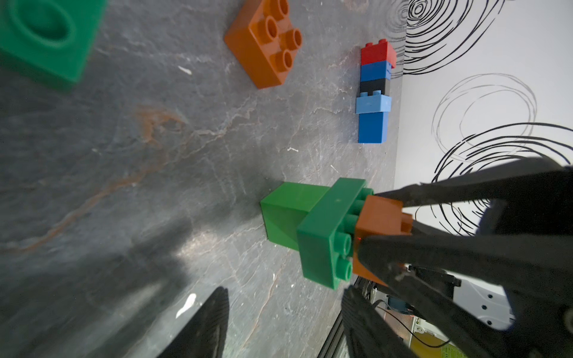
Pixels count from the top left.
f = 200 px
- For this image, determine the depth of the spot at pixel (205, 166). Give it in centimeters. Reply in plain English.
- In camera coordinates, the spot at pixel (205, 166) has a depth of 10.1 cm.
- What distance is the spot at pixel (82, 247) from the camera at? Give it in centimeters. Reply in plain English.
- The distance between the lens and the spot at pixel (82, 247) is 6.7 cm.
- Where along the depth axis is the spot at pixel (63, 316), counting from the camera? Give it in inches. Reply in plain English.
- The spot at pixel (63, 316) has a depth from the camera of 2.6 in.
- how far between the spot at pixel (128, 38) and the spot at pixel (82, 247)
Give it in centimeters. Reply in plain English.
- The distance separating the spot at pixel (128, 38) and the spot at pixel (82, 247) is roughly 7.0 cm.
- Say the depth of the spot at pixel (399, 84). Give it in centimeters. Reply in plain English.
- The spot at pixel (399, 84) has a depth from the camera of 50.9 cm.
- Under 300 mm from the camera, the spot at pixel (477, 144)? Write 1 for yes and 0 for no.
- 0
